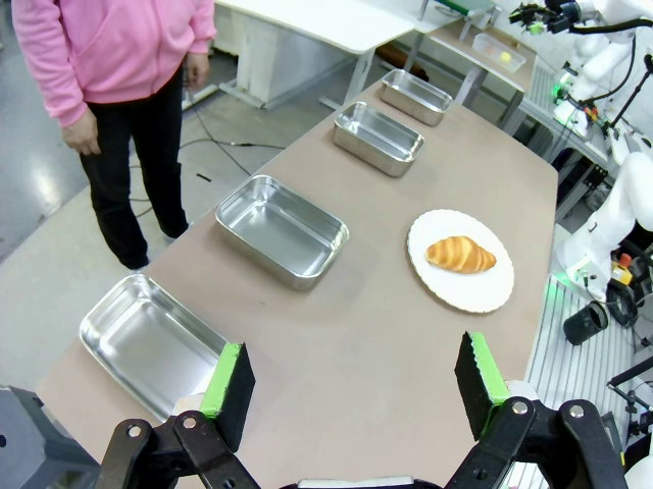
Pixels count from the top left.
1. From where the camera is, is pixel (91, 109) the more distant one compared to the croissant located at (459, 254)? Write 1 for yes and 0 for no.
1
2. Estimate the camera's range to pixel (48, 24). Report lengths in meters. Just the number.
0.446
3. Which sits closer to the camera, pixel (554, 429) or pixel (419, 155), in this frame?
pixel (554, 429)
4. What distance is pixel (430, 201) from the camera at, in meters? Just the number.
0.736
